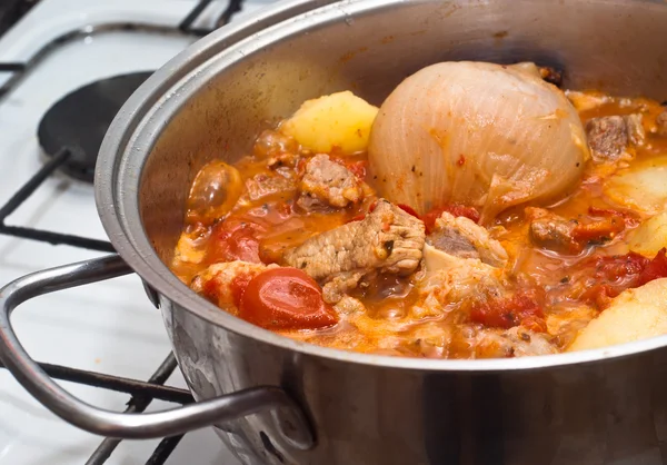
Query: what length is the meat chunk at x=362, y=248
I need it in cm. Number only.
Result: 4.8
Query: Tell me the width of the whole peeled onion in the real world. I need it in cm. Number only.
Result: 8.0
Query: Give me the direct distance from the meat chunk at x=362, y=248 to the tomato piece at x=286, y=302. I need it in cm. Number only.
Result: 3.4
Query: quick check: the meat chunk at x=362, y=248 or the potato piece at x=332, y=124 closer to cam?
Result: meat chunk
